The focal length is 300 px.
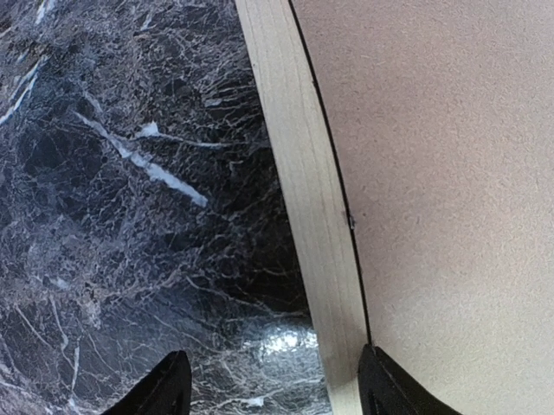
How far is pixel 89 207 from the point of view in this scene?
126 mm

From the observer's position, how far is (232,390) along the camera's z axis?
0.128 meters

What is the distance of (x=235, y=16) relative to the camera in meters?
0.110

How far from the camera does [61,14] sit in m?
0.118

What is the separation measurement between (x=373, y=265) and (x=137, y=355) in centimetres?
12.5

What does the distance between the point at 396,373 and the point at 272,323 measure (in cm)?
6.3

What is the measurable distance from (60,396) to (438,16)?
1.051 ft

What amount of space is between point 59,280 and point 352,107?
171 mm

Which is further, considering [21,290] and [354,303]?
[21,290]

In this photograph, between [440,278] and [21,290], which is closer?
[440,278]

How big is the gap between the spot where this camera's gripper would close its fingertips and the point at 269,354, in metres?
0.033

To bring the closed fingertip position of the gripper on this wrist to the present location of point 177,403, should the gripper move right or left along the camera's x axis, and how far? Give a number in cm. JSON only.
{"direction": "left", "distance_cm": 3.2}

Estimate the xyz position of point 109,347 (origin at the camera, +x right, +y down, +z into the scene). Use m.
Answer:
(-0.087, 0.075, 0.133)

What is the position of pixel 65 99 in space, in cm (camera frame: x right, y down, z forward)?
(-10.6, -5.7, 12.2)

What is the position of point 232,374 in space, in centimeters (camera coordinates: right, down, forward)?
(-1.8, 8.0, 12.7)

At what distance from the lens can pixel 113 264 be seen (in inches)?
5.01

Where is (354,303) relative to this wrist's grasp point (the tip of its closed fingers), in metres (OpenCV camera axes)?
(0.033, -0.015, 0.023)

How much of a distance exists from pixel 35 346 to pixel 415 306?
9.01 inches

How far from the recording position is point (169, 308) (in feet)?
0.414

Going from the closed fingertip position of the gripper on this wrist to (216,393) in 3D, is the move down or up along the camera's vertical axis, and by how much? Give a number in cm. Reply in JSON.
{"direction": "down", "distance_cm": 4.0}

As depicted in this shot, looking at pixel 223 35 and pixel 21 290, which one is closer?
pixel 223 35

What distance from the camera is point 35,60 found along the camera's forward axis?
122 mm

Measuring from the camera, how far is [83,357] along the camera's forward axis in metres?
0.137

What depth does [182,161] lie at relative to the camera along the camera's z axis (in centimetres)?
11.9

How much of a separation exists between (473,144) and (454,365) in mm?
107
